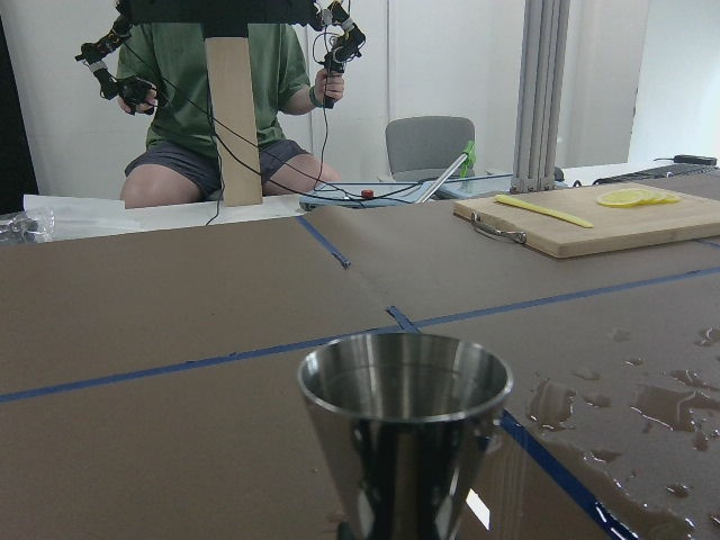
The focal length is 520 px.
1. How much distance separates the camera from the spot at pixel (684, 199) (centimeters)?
Its depth is about 72.5 centimeters.
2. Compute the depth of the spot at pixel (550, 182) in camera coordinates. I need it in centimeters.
The depth is 83.9 centimeters.
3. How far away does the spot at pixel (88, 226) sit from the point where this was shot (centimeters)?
Somewhere near 102.9 centimeters.
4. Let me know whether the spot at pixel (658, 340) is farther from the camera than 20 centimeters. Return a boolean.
True
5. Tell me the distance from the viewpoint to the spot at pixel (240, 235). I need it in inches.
The depth is 26.5 inches.
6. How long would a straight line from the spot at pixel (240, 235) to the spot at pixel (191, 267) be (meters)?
Around 0.119 meters, point to point.
